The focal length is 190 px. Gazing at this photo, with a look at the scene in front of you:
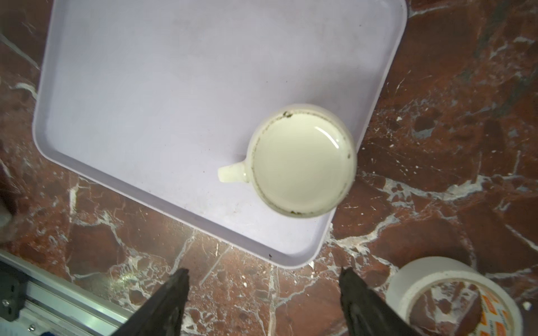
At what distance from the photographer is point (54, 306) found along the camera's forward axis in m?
0.28

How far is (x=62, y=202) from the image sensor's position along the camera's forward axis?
0.863ft

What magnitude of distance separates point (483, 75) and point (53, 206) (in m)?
0.52

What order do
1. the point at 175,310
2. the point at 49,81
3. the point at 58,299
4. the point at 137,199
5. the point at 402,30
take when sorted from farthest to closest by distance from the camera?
the point at 58,299, the point at 49,81, the point at 137,199, the point at 402,30, the point at 175,310

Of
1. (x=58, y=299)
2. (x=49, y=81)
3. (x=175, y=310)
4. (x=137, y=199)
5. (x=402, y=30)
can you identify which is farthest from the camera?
(x=58, y=299)

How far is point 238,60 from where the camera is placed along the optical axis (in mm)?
204

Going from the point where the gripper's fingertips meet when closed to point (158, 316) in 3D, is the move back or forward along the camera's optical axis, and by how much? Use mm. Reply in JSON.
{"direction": "back", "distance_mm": 27}

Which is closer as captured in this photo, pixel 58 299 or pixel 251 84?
pixel 251 84

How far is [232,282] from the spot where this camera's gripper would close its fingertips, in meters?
0.15

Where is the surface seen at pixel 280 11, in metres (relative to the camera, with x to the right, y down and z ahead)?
(0.019, -0.151, 0.193)

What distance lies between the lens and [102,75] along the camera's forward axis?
23.5cm

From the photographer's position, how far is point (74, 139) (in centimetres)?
24.9

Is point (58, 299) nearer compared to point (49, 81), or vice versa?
point (49, 81)

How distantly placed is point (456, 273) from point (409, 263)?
0.03 metres

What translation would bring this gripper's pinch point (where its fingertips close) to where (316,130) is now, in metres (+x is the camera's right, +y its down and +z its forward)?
(0.028, -0.069, 0.001)

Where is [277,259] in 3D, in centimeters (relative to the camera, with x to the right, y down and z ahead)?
(1.6, 9.0, 20.2)

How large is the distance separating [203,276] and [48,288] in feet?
0.82

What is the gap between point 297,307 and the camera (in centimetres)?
21.2

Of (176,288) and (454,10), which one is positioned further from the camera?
(454,10)

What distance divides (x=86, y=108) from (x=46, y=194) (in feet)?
0.45

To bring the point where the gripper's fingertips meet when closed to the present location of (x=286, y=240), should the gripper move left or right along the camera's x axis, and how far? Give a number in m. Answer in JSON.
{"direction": "right", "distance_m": 0.028}

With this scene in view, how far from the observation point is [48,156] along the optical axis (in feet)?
0.80

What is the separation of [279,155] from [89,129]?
0.28 m

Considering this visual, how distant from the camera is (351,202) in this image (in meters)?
0.20

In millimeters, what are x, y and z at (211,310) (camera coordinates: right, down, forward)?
(-62, 161, 232)

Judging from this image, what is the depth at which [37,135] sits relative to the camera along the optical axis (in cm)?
24.7

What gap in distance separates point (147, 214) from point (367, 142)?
26.7cm
